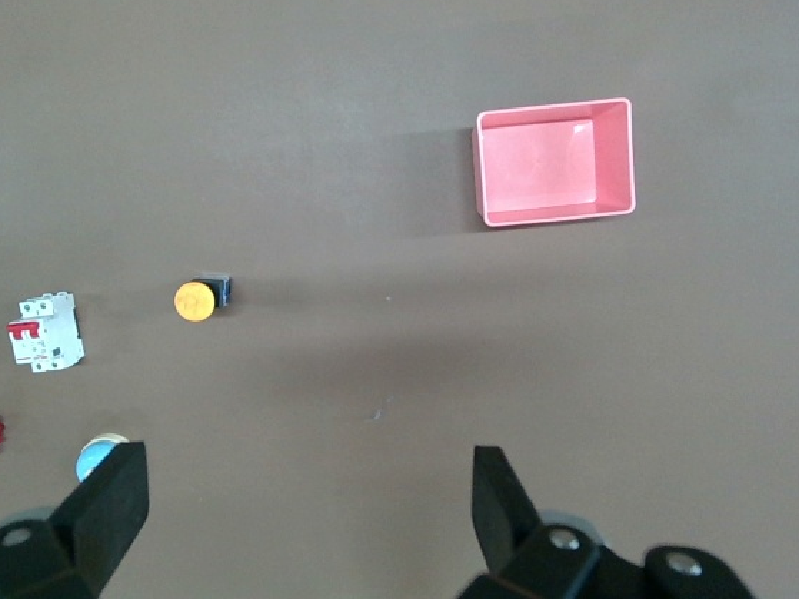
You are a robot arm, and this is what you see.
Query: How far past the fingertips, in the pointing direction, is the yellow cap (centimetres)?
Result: 38.5
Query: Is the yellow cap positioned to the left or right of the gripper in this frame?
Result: left
